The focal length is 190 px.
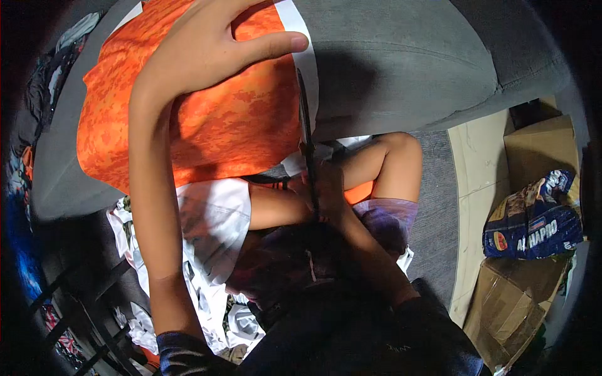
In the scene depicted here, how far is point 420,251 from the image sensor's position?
0.544 m

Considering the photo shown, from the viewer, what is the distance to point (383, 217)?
1.335 feet

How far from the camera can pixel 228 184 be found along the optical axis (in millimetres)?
379

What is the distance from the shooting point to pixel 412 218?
410 millimetres

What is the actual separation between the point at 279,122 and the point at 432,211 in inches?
23.22

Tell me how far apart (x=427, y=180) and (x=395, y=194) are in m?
0.240

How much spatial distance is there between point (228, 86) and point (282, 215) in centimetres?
32.4

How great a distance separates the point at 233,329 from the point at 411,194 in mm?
612

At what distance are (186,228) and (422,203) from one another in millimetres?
656

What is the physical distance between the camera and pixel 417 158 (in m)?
0.404

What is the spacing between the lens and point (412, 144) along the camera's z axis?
40.5 centimetres

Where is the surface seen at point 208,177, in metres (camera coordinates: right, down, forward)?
(-0.191, -0.029, 0.367)

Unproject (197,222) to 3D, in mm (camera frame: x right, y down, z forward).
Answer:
(-213, 64, 352)

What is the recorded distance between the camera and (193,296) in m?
0.437

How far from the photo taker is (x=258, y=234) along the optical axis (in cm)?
42.1

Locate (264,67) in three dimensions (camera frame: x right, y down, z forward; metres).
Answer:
(-0.028, -0.097, 0.125)

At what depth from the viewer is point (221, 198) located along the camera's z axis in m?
0.371
